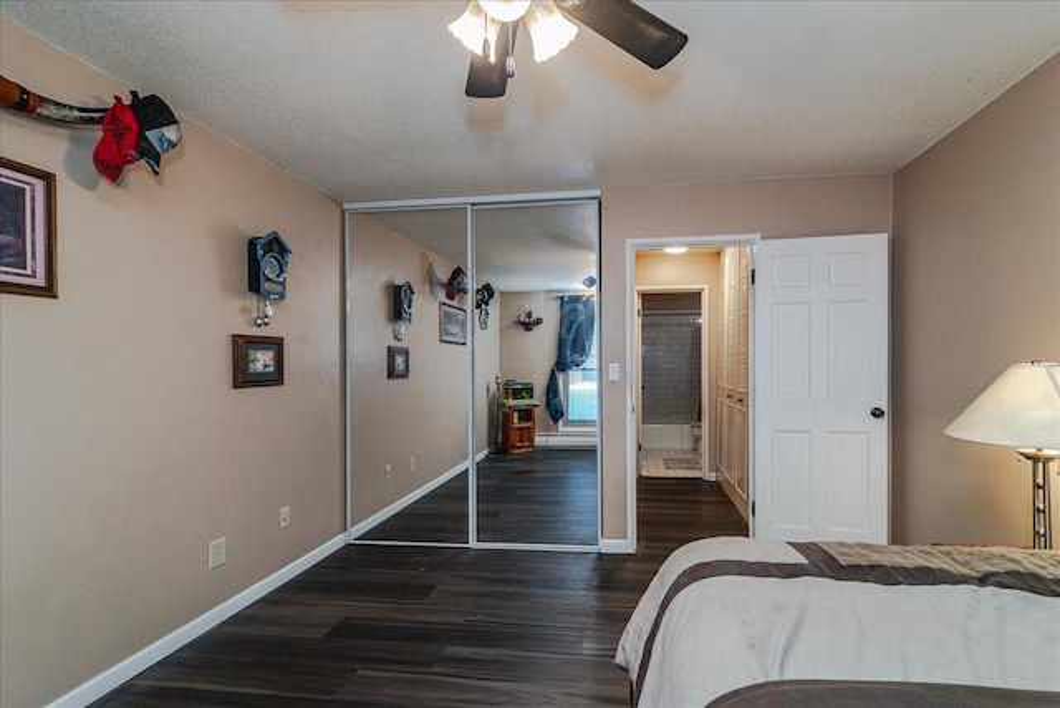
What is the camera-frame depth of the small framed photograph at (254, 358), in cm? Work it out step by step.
Edge pixels: (257, 335), (257, 387)
Real size across the view ≈ 27.2 cm
Size in the image = 387 - 335 = 52 px
Focal length ≈ 510 px
Depth = focal length * real size / size in the image = 510 * 27.2 / 52 = 266.8 cm
